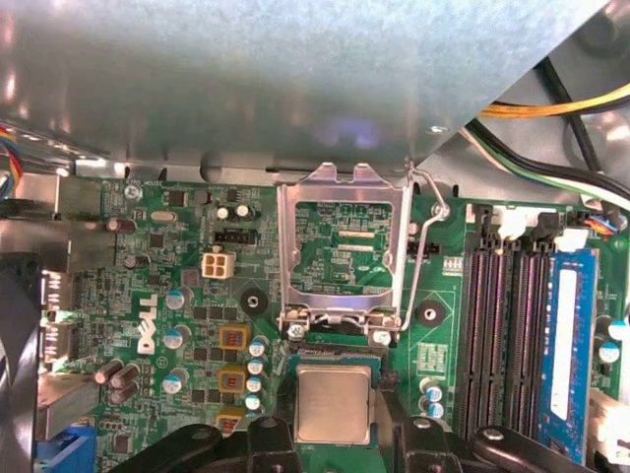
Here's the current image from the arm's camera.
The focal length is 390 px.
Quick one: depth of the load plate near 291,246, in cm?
14.8 centimetres or so.
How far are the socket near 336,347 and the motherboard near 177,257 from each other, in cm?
About 7.8 centimetres, straight-line.
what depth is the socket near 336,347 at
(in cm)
Looks like 16.1 centimetres.
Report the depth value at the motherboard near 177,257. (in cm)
Maybe 16.9 centimetres.
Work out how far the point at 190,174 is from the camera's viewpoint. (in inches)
Close to 7.0 inches.
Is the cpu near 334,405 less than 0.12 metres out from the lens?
no
